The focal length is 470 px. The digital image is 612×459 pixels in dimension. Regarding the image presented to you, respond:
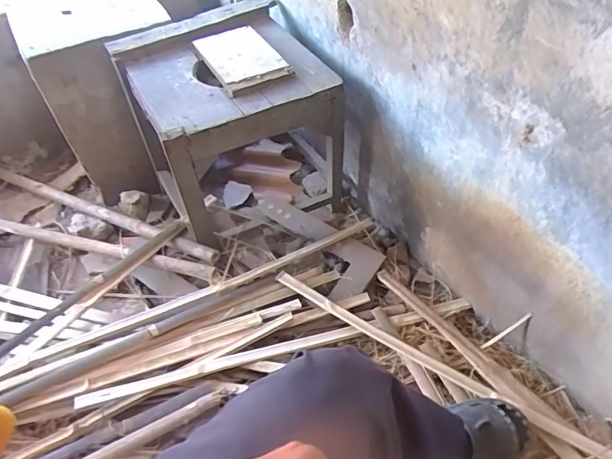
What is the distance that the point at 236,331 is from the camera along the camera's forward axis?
1.049 m

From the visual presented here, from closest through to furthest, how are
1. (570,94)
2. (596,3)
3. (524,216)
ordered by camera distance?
(596,3), (570,94), (524,216)

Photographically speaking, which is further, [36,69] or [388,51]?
[36,69]

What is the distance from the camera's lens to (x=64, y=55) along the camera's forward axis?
1127 mm

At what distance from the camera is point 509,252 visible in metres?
0.910

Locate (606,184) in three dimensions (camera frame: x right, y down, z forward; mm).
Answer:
(422, -64, 640)

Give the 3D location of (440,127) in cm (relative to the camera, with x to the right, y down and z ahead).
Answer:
(26.8, -20.4, 91.8)

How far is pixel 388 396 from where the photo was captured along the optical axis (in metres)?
0.482

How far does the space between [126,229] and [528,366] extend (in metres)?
1.042

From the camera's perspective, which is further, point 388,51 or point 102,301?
point 102,301

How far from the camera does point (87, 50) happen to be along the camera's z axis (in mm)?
1119

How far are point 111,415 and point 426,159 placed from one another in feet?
2.697

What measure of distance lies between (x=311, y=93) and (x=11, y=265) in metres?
0.927

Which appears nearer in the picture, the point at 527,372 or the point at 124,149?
the point at 527,372

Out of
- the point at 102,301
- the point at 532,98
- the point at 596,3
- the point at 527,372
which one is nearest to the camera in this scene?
the point at 596,3

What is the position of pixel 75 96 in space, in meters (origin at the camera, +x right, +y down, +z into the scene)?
(-0.586, -0.338, 1.214)

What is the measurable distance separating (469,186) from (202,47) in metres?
0.730

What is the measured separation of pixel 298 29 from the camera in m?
1.208

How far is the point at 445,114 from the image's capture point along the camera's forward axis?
893 mm

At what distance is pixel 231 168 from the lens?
1.480 metres

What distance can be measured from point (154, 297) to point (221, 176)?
473mm

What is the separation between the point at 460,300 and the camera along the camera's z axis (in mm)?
1105

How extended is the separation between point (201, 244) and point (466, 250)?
25.65 inches
